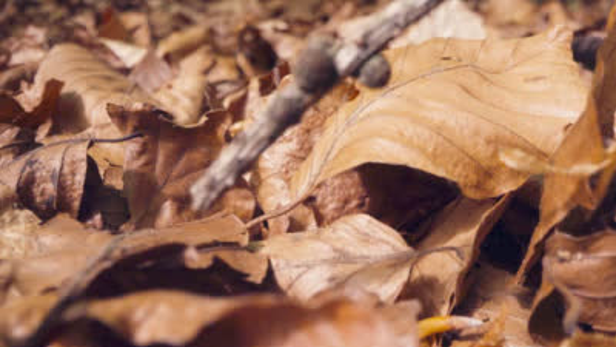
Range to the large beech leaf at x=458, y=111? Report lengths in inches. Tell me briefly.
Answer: The distance between the lens and the large beech leaf at x=458, y=111 is 6.8 inches.
